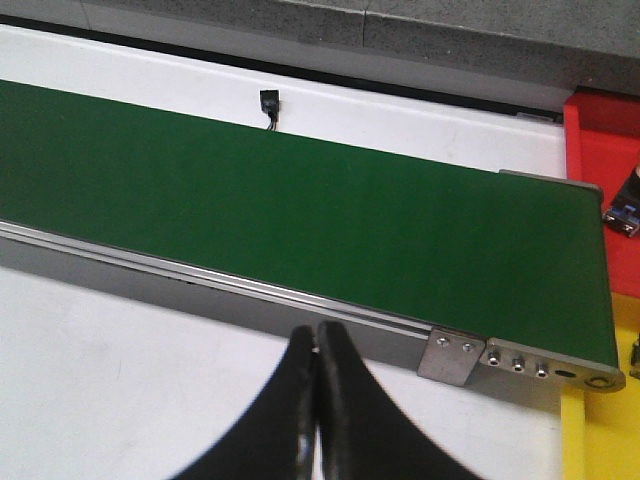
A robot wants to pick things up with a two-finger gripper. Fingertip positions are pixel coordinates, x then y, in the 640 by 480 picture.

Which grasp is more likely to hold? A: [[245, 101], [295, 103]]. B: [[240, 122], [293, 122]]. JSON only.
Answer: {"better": "A", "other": "slips"}

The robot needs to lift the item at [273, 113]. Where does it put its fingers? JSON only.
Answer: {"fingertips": [[247, 109], [293, 105]]}

